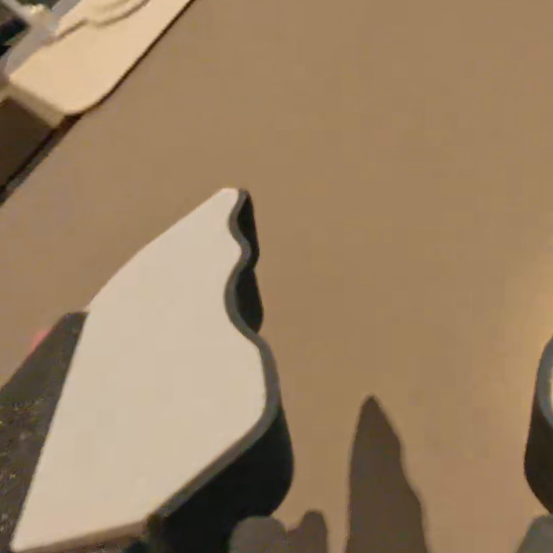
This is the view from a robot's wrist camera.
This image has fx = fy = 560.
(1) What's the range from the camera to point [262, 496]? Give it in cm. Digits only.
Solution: 7.7
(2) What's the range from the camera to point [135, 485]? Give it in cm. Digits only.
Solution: 7.1
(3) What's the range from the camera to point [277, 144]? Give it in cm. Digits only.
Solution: 30.8
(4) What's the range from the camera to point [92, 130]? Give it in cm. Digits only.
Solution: 41.3
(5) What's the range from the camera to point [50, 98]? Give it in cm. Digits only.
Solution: 45.7
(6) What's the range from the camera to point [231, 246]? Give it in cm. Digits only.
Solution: 10.6
